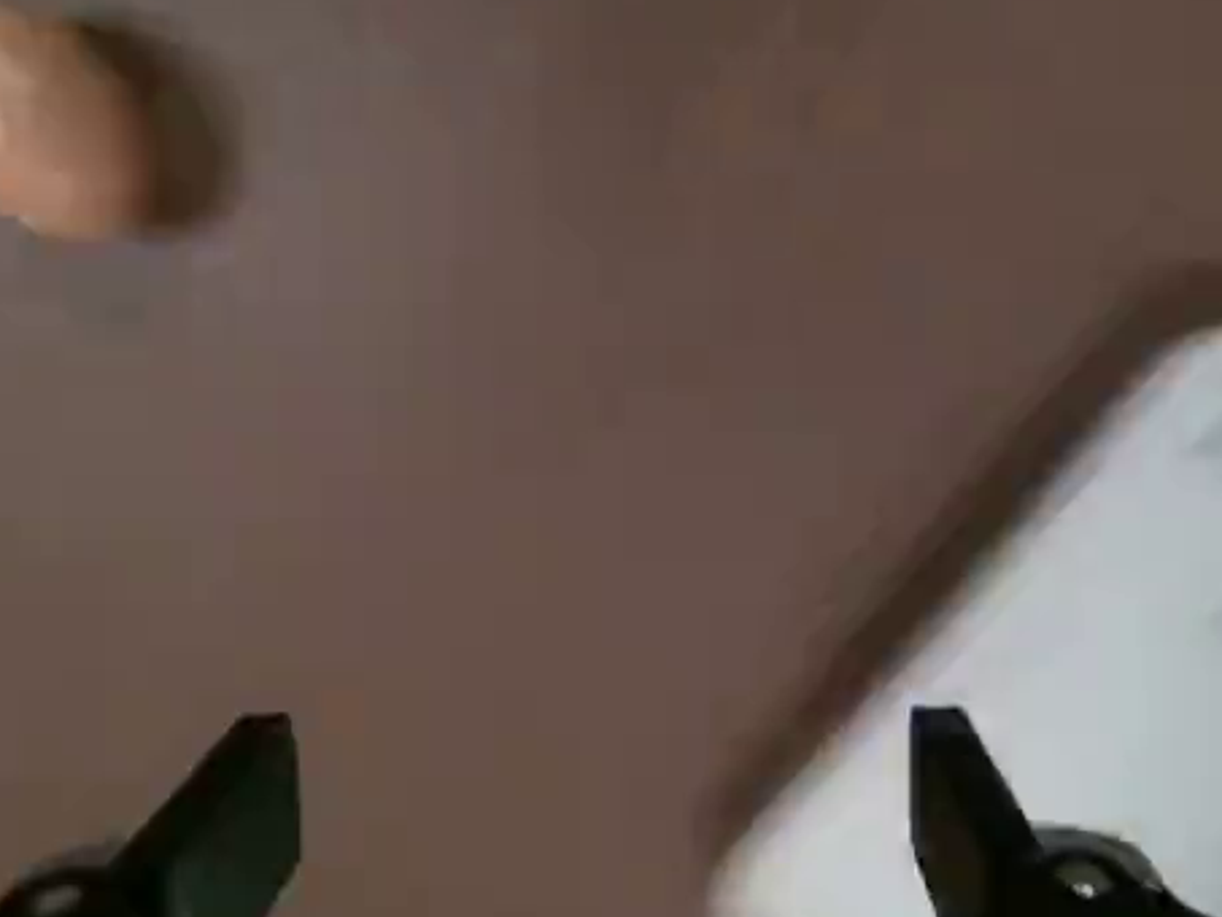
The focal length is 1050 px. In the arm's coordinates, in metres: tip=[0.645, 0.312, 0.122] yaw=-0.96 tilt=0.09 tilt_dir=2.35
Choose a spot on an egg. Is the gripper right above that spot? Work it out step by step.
Egg: pixel (25, 114)
Where the gripper would land: (679, 501)
Offset right in the image ≈ -0.143 m
Offset up in the image ≈ 0.097 m
Image right, in the arm's axes = (cos(yaw), sin(yaw)) = (cos(-0.96), sin(-0.96)) = (0.574, -0.819)
Image up, in the arm's axes = (-sin(yaw), cos(yaw)) = (0.819, 0.574)
Move = offset right * image right + offset up * image up = -0.143 * (0.574, -0.819) + 0.097 * (0.819, 0.574) = (-0.003, 0.173) m
Target = tip + move = (0.645, 0.312) + (-0.003, 0.173) = (0.642, 0.485) m
Distance to move = sqrt((-0.003)^2 + 0.173^2) = 0.173 m
Lined up (within 0.02 m)? 0.173 >= 0.02, so no
